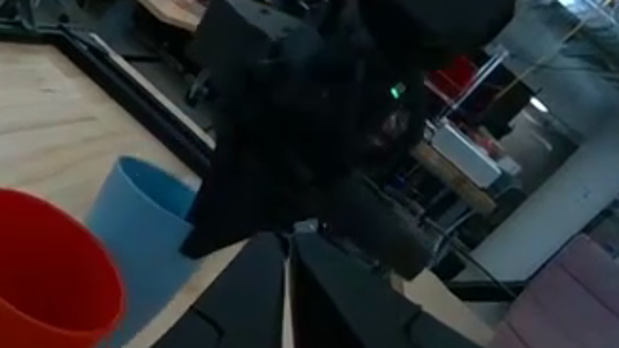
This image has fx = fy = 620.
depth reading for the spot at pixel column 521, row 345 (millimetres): 436
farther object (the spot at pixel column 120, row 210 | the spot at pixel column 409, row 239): spot at pixel column 120, row 210
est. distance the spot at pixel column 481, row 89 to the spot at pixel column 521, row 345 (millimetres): 3583
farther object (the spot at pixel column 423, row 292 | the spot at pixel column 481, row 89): spot at pixel column 481, row 89
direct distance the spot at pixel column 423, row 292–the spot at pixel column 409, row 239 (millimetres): 241
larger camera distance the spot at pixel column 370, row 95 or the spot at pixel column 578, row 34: spot at pixel column 578, row 34
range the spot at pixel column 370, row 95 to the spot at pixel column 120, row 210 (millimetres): 149
